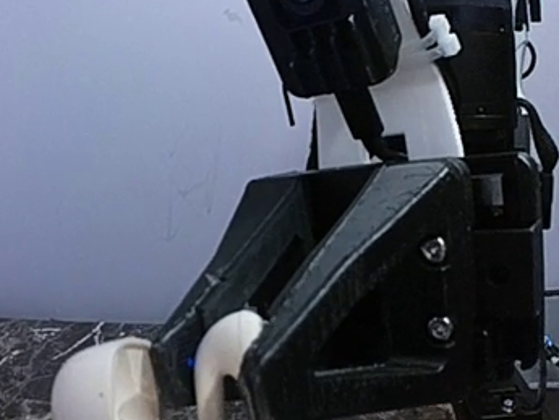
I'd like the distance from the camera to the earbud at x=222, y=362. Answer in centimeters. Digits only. 10.6
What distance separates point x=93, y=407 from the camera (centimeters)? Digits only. 7.7
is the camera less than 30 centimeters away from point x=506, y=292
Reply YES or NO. YES
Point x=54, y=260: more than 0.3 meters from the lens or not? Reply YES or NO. YES
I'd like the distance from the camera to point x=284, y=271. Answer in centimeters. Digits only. 14.9
